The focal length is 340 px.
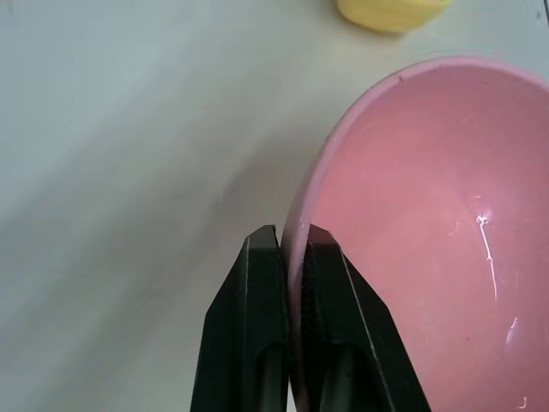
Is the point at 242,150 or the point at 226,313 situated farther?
the point at 242,150

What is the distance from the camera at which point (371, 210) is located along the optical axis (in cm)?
12.7

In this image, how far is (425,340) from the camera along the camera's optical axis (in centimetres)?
13.6

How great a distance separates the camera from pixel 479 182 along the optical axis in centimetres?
14.0

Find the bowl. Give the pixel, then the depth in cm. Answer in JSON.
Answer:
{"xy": [430, 215], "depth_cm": 13.9}

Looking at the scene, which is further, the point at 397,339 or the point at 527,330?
the point at 527,330

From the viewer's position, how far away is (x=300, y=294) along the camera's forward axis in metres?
0.071

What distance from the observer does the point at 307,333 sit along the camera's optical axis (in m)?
0.065

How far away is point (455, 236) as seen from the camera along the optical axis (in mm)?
143

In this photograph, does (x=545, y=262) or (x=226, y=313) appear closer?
(x=226, y=313)

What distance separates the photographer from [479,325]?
144 mm

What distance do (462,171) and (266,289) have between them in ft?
0.369

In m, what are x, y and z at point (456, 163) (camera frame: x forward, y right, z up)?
(0.135, 0.075, 0.017)

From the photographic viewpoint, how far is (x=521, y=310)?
146 millimetres

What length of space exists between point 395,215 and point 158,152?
0.365 ft

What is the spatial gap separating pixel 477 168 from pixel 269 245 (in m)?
0.109

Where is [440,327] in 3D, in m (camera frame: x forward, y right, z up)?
(0.139, 0.071, -0.050)

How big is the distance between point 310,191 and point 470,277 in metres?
0.112
